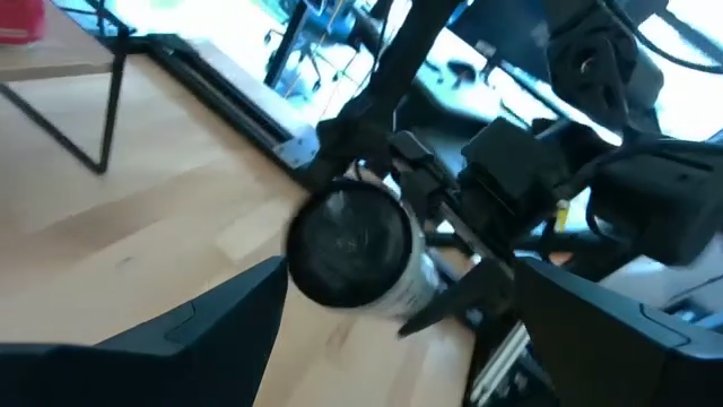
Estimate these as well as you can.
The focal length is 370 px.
Question: Is distance camera to point <336, 124> smaller than 90 centimeters? Write 1 for yes and 0 for no.
Answer: 1

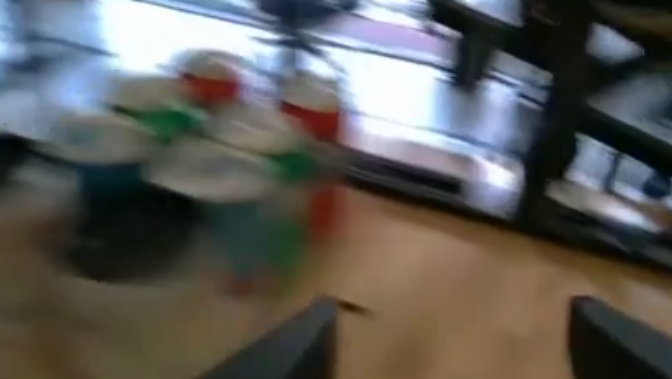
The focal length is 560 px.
Question: Is distance camera to point <474, 277> smaller than 30 centimeters? Write 1 for yes and 0 for no.
Answer: 0

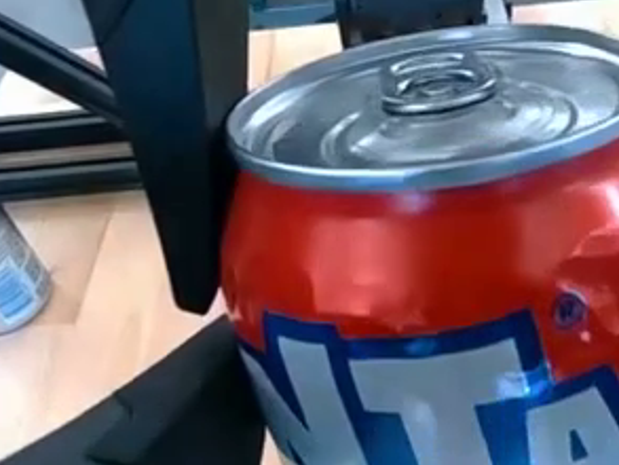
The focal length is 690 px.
Question: Is distance camera to point <296, 136> smaller than 6 centimeters? Write 1 for yes and 0 for no.
Answer: 0

